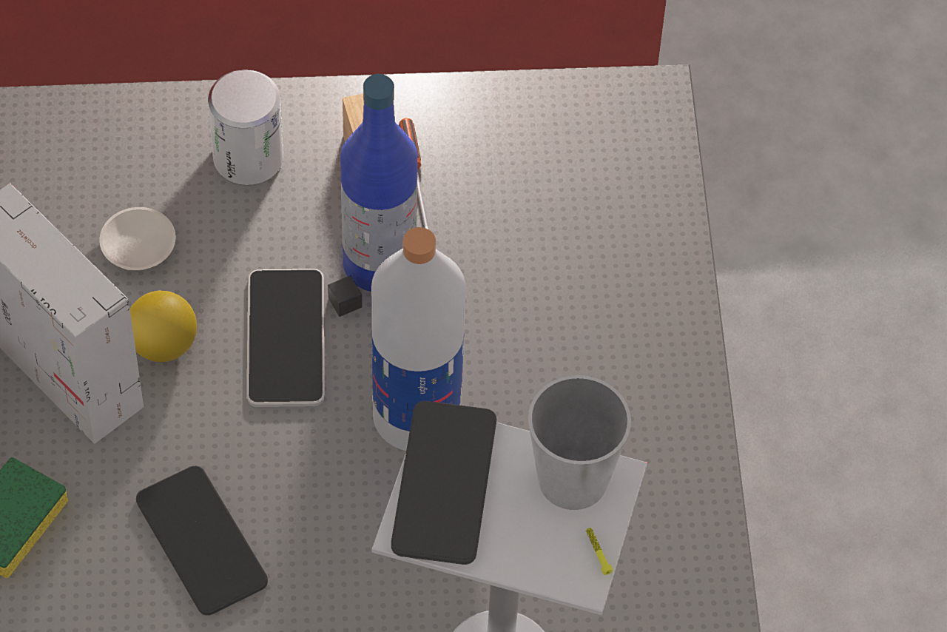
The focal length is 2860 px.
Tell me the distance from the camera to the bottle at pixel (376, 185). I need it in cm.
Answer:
~278 centimeters
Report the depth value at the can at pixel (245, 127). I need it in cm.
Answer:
~291 centimeters
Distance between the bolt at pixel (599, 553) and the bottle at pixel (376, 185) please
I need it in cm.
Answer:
~52 centimeters
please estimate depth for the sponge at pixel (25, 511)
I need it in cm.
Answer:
~276 centimeters
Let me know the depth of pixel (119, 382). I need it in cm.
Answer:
~278 centimeters
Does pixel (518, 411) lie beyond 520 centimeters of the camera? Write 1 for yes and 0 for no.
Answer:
0
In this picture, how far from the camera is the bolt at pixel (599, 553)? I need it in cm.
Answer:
~242 centimeters
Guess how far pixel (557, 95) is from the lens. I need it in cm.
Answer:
~307 centimeters
